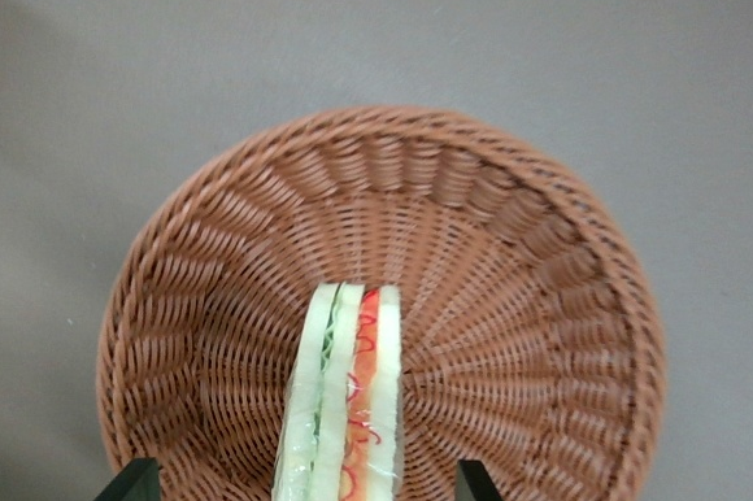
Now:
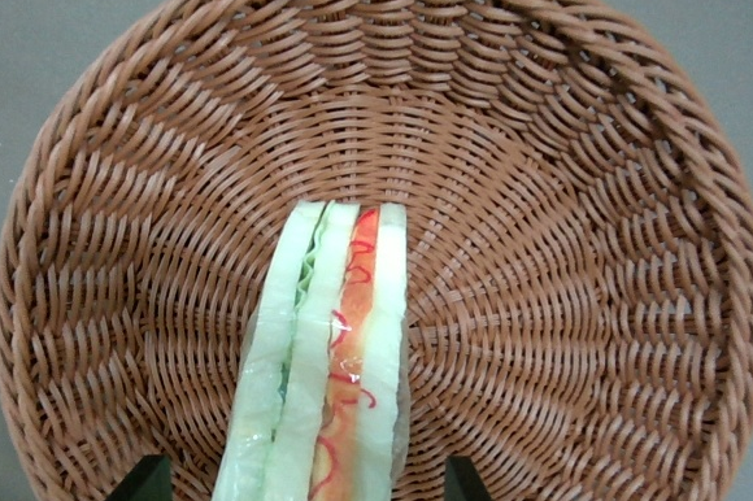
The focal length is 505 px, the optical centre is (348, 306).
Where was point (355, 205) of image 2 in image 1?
[361, 285]
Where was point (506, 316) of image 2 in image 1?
[477, 363]
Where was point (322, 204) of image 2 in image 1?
[336, 285]
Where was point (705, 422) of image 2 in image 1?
[621, 442]
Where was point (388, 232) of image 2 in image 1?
[386, 310]
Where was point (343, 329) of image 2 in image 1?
[356, 388]
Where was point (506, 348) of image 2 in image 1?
[478, 387]
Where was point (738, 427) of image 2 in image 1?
[643, 446]
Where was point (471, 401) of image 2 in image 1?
[452, 428]
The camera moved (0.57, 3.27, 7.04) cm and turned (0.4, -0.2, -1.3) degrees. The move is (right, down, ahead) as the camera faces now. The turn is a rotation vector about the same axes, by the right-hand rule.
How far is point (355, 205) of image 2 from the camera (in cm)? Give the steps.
In image 1: (361, 285)
Lens distortion: small
Without the rotation = (361, 285) rotated by (-0.4, 0.2, 1.3) degrees = (363, 289)
Disparity in y = 289 - 205 = 84 px
Pixels from centre = 289 - 306 = -17 px
Depth = (focal length * move down - pixels from centre * move ahead) / disparity = (505 * 3.27 - (-17) * 7.04) / 84 = (1651.35 - (-119.68)) / 84 = 1771.03 / 84 = 21.1 cm
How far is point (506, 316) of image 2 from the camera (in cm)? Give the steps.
In image 1: (477, 363)
Lens distortion: small
Without the rotation = (477, 363) rotated by (-0.4, 0.2, 1.3) degrees = (478, 370)
Disparity in y = 370 - 316 = 54 px
Pixels from centre = 370 - 306 = 64 px
Depth = (focal length * move down - pixels from centre * move ahead) / disparity = (505 * 3.27 - 64 * 7.04) / 54 = (1651.35 - 450.56) / 54 = 1200.79 / 54 = 22.2 cm
